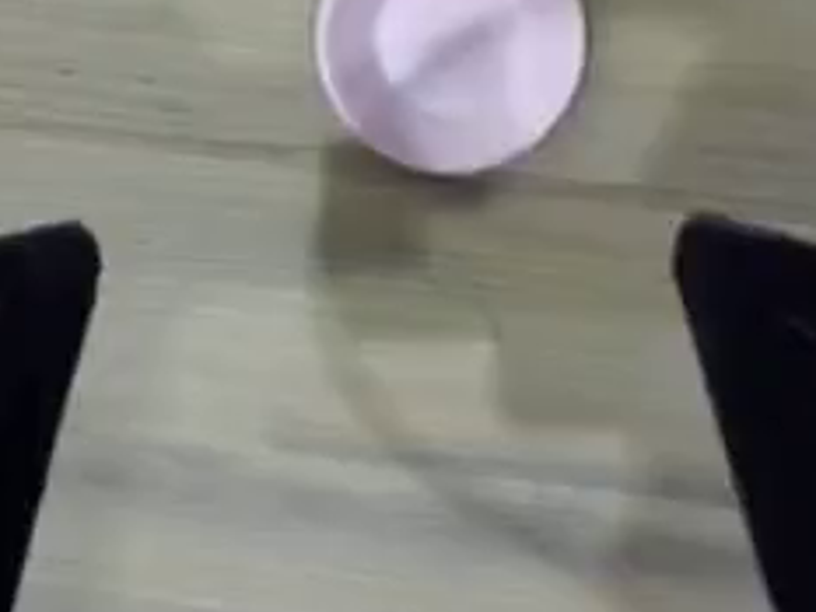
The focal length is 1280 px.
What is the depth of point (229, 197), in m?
0.398
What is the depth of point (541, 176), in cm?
38.6
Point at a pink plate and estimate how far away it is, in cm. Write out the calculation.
Position in the image: (450, 22)
Endpoints: (316, 41), (583, 41)
Span in pixels = 583 - 316 = 267 px
Real span ~ 7.8 cm
Distance from the camera = focal length * real span / span in pixels = 1280 * 7.8 / 267 = 37.4 cm
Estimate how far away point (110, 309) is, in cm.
40.6
